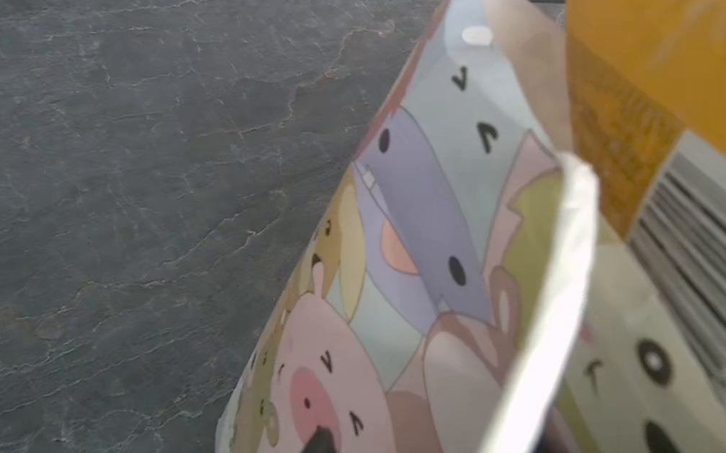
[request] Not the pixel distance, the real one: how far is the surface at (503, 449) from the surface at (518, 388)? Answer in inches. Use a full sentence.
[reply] The estimated distance from the surface at (518, 388) to the surface at (503, 449) is 0.3 in.
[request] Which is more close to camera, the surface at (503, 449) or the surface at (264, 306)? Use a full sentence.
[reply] The surface at (503, 449) and the surface at (264, 306) differ in depth, and the closer of them is the surface at (503, 449).
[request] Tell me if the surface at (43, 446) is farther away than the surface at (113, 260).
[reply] No.
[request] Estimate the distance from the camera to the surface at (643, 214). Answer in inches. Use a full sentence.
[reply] From the lens, the surface at (643, 214) is about 2.8 in away.
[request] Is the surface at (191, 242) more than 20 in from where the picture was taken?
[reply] No.
